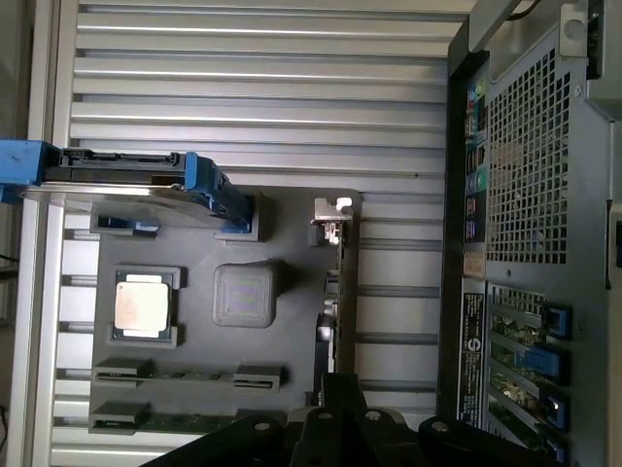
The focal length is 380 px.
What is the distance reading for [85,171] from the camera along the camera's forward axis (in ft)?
0.555

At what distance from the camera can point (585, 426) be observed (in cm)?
16.5

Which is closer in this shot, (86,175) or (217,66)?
(86,175)

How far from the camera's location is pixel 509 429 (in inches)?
9.87

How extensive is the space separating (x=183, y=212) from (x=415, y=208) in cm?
19.1

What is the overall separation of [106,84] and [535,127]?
13.33 inches

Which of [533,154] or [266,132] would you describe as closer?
[533,154]

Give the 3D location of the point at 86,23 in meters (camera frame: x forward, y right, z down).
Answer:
(0.339, -0.200, -0.192)

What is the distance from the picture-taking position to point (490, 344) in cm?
29.3

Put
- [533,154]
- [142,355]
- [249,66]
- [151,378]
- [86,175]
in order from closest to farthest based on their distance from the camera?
1. [86,175]
2. [533,154]
3. [151,378]
4. [142,355]
5. [249,66]

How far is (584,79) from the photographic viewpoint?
6.81 inches

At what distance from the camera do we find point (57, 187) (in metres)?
0.169

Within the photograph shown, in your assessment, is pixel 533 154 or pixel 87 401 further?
pixel 87 401

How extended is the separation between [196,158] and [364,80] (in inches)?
8.66

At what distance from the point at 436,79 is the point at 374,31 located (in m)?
0.068

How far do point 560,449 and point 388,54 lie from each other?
0.303m

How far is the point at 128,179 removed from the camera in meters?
0.169

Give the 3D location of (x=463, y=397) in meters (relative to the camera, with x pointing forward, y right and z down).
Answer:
(0.301, 0.121, 0.126)

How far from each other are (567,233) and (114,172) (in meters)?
0.213

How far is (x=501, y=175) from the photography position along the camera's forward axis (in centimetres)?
24.7

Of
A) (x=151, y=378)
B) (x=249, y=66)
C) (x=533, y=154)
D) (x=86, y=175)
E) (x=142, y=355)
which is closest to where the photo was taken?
(x=86, y=175)

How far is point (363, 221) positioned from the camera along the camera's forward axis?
32.4cm

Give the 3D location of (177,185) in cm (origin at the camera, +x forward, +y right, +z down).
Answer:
(17.1, -5.9, -2.4)
